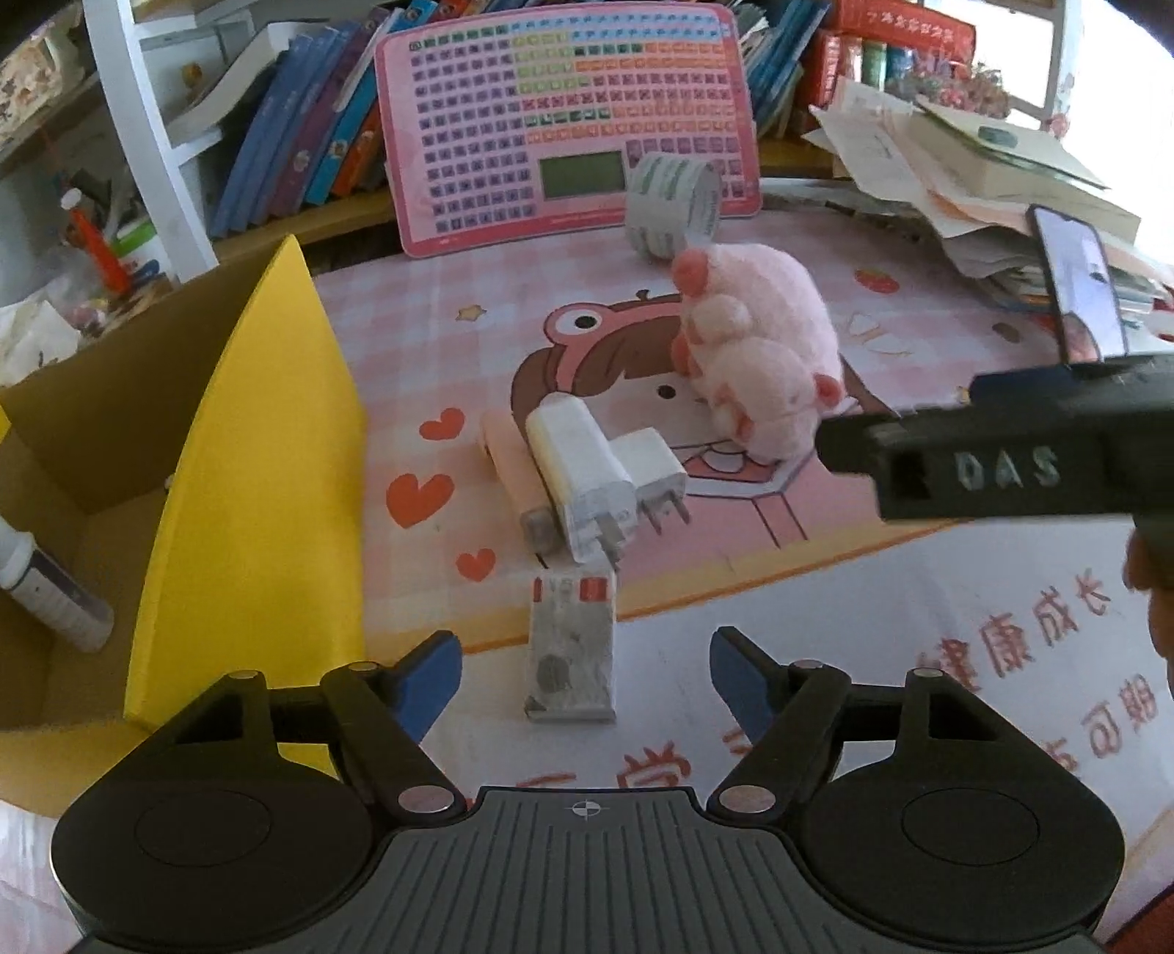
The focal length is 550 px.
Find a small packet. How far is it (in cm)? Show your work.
Pixel: (571, 649)
Opposite edges: (529, 641), (613, 642)
Span in the image = √((613 − 529)² + (642 − 641)²) = 84 px
Physical span ≈ 2.9 cm
Distance from the camera = focal length × physical span ÷ span in the image = 550 × 2.9 ÷ 84 = 19.0 cm
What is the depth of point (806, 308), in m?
0.221
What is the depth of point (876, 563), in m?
0.212
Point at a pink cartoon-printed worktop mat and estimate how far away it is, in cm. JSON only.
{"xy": [808, 587], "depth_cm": 20.9}
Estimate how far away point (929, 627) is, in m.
0.191
